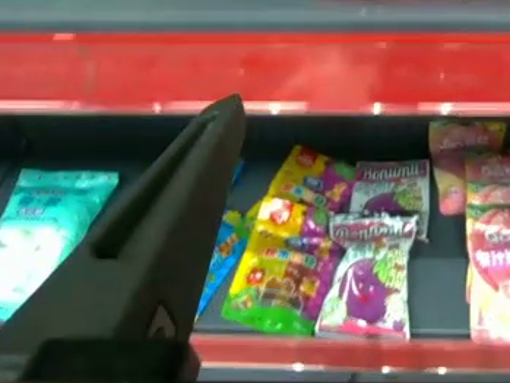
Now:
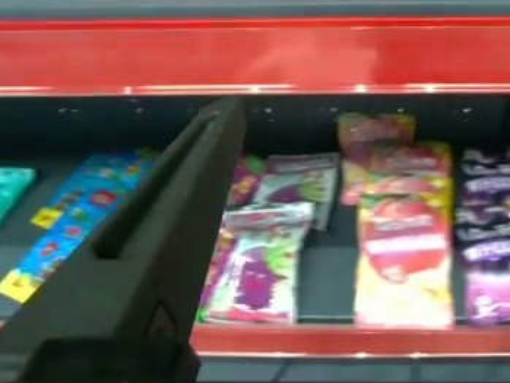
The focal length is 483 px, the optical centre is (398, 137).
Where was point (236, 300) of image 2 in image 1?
[348, 313]
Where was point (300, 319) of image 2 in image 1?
[413, 333]
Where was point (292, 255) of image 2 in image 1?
[403, 267]
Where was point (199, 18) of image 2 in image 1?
[460, 33]
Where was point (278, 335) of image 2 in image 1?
[392, 350]
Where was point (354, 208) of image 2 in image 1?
[460, 218]
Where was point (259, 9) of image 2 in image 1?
out of view
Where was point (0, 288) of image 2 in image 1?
hidden
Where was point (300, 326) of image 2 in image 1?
[414, 341]
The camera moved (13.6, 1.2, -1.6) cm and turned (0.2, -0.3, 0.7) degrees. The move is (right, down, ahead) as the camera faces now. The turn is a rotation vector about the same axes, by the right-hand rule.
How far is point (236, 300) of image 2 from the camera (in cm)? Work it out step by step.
Match in image 1: (348, 313)
Lens distortion: small
With the camera's turn undone = (348, 313) rotated by (-0.2, 0.3, -0.7) degrees = (353, 315)
Disparity in x = 353 - 236 = 117 px
Pixels from centre = 353 - 398 = -45 px
Depth = (focal length × move right - pixels from centre × move ahead) / disparity = (483 × 13.6 - (-45) × (-1.6)) / 117 = (6568.8 - 72) / 117 = 6496.8 / 117 = 55.5 cm
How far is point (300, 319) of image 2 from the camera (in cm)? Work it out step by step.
Match in image 1: (413, 333)
Lens distortion: small
With the camera's turn undone = (413, 333) rotated by (-0.2, 0.3, -0.7) degrees = (418, 335)
Disparity in x = 418 - 300 = 118 px
Pixels from centre = 418 - 398 = 20 px
Depth = (focal length × move right - pixels from centre × move ahead) / disparity = (483 × 13.6 - 20 × (-1.6)) / 118 = (6568.8 - (-32)) / 118 = 6600.8 / 118 = 55.9 cm
